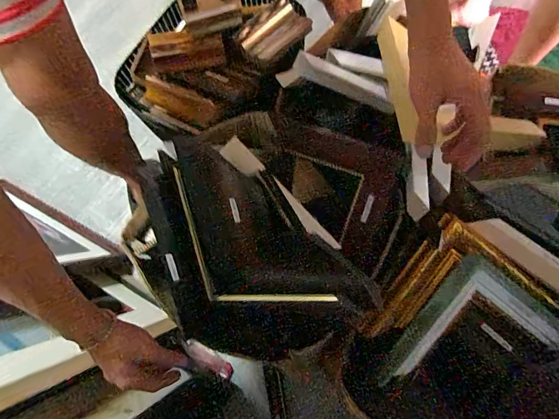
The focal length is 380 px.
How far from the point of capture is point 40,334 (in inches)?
23.16

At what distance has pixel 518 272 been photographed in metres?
0.478

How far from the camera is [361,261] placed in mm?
489

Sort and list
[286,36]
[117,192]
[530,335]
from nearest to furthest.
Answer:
[530,335] → [286,36] → [117,192]

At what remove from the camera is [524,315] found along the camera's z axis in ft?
1.539

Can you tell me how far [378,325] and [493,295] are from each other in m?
0.156

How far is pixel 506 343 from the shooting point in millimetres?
469

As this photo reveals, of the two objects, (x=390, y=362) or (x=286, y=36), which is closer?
(x=390, y=362)

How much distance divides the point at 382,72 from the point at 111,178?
0.656 metres

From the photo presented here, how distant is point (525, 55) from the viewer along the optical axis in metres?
0.763

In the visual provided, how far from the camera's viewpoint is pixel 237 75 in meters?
0.724

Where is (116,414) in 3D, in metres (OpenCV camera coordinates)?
(-0.212, 0.269, 0.510)

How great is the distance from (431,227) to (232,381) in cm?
49.1

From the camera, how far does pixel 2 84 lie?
0.890 metres

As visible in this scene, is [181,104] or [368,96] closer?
[368,96]

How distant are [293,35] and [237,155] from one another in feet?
1.164

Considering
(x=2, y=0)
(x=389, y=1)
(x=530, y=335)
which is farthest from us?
(x=389, y=1)

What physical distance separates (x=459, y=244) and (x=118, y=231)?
27.92 inches

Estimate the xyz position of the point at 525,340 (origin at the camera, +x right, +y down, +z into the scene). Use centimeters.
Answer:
(31.9, 16.9, 46.6)

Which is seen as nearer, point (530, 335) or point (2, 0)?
point (2, 0)

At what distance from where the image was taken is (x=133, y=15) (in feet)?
3.939

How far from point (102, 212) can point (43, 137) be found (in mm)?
233

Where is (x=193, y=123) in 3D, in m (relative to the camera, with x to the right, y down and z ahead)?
(-0.156, -0.159, 0.706)
